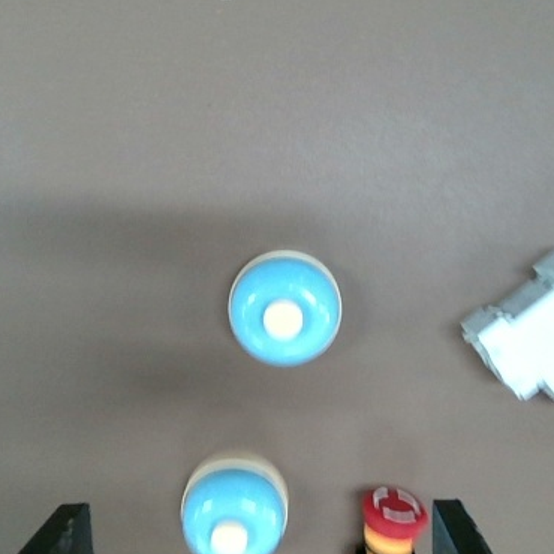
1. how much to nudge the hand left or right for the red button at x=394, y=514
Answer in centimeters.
6.5 centimeters to the right
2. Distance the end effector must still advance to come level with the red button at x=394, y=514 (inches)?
~6.0 inches
